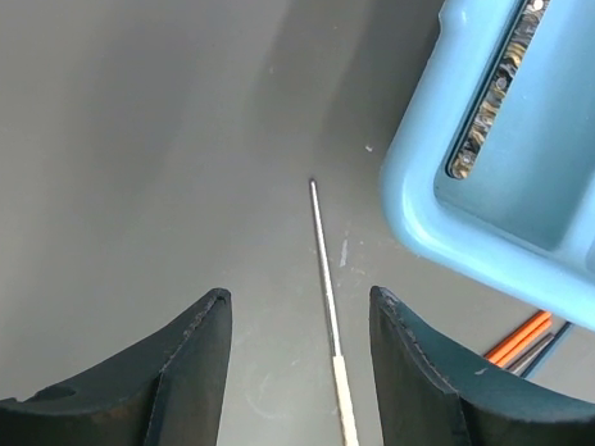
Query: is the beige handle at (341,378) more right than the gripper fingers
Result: Yes.
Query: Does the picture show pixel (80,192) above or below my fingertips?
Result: Pixel (80,192) appears above the fingertips in the picture.
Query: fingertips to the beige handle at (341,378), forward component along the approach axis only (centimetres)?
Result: Roughly 4.7 cm ahead of the tips.
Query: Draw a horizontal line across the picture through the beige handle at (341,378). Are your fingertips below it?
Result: No.
